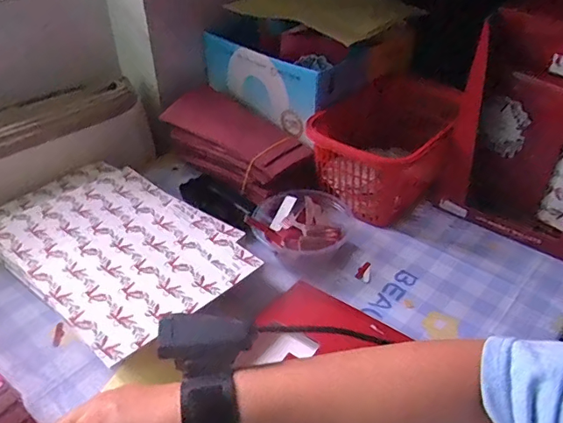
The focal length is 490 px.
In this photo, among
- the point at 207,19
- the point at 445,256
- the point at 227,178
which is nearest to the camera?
the point at 445,256

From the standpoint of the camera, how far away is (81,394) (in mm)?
439

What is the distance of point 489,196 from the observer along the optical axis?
1.972ft

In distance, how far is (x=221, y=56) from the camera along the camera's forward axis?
2.325 ft

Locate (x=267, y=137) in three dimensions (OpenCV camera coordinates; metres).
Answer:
(-0.019, -0.101, 0.664)

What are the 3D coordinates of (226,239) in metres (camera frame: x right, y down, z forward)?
(-0.060, 0.031, 0.533)

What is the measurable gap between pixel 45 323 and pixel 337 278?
12.08 inches

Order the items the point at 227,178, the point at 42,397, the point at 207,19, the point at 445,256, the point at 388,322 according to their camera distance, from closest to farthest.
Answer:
the point at 42,397, the point at 388,322, the point at 445,256, the point at 227,178, the point at 207,19

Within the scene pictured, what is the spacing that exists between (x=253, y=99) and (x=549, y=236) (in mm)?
430

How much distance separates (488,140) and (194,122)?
0.380m

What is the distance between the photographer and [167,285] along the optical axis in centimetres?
47.8

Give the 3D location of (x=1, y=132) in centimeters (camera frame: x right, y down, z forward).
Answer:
(-32.3, -9.1, 57.7)

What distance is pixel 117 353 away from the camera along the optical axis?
41.3 cm

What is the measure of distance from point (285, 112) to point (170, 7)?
277 mm

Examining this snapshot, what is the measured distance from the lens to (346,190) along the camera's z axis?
613mm

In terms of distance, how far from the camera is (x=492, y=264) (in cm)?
56.3

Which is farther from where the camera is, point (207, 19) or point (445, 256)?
point (207, 19)

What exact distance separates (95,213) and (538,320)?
50.0 cm

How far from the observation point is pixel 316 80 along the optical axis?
614mm

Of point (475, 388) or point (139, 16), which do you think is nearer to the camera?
point (475, 388)

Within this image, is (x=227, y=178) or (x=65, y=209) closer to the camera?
(x=65, y=209)

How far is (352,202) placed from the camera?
2.024 ft

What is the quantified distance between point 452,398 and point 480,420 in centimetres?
2.3
